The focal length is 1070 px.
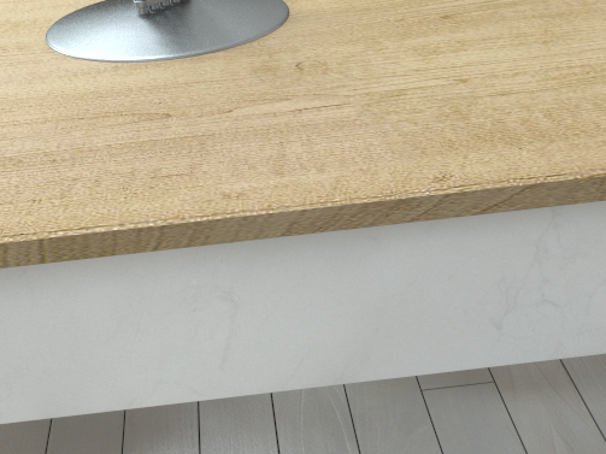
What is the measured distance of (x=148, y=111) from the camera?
0.93 meters

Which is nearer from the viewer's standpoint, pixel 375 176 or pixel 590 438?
pixel 375 176

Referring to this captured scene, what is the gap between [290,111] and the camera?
0.90 meters

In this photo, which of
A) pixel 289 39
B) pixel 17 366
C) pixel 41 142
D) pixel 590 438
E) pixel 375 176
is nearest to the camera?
pixel 375 176

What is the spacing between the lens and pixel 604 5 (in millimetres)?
1102

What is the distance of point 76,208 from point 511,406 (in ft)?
3.98

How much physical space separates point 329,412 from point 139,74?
0.96 m

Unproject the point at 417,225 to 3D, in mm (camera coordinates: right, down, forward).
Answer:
(86, -1, 809)

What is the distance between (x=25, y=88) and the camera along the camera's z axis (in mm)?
1009

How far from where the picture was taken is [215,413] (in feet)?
6.08

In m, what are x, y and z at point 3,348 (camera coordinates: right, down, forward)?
(-0.23, 0.09, 0.82)

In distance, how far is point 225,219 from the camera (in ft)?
2.43

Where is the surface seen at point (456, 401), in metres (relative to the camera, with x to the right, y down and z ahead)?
(0.26, 0.30, 1.84)

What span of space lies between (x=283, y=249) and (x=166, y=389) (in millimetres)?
155

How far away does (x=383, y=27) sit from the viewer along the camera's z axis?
1094 millimetres

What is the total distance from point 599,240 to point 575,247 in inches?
0.8

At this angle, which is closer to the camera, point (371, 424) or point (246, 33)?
point (246, 33)

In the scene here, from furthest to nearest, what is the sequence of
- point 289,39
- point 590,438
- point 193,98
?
point 590,438 > point 289,39 > point 193,98

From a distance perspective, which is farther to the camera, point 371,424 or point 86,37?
point 371,424

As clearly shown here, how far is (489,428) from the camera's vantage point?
1.77m

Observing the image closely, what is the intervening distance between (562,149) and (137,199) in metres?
0.31

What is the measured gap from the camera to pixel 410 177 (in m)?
0.77

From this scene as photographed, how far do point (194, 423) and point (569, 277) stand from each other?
111 centimetres
